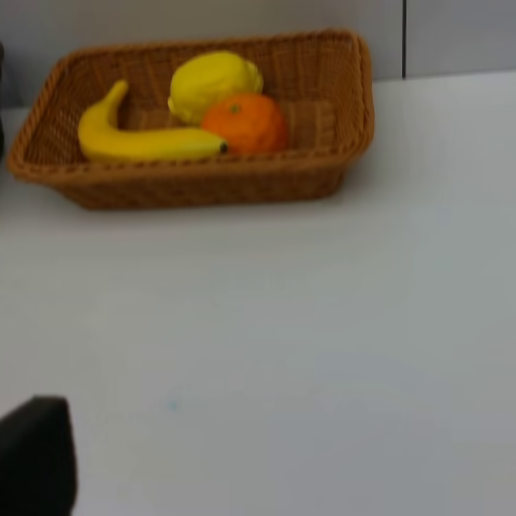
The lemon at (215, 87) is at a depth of 56.5 cm.
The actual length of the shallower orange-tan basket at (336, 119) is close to 29.8 cm.
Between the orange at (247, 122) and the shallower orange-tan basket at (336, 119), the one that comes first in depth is the orange.
